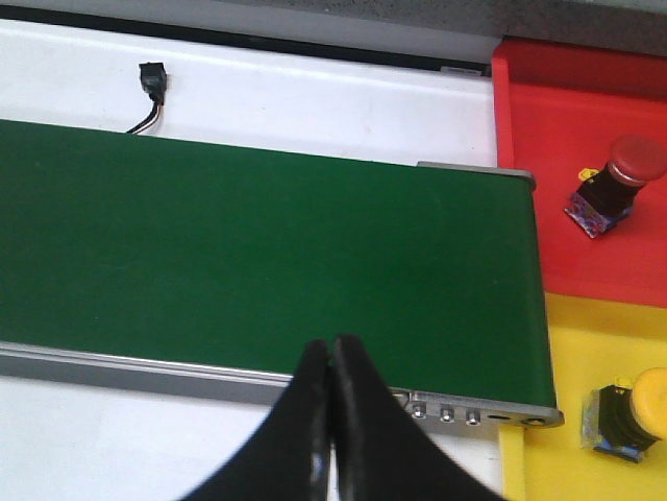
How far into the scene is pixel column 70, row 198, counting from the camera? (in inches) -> 12.5 in.
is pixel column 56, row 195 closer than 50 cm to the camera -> Yes.
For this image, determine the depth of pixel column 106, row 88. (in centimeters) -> 46.1 cm.
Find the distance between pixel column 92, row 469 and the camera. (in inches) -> 12.0 in.
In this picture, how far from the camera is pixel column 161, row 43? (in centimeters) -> 49.4 cm.
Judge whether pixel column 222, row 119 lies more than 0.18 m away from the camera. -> Yes.
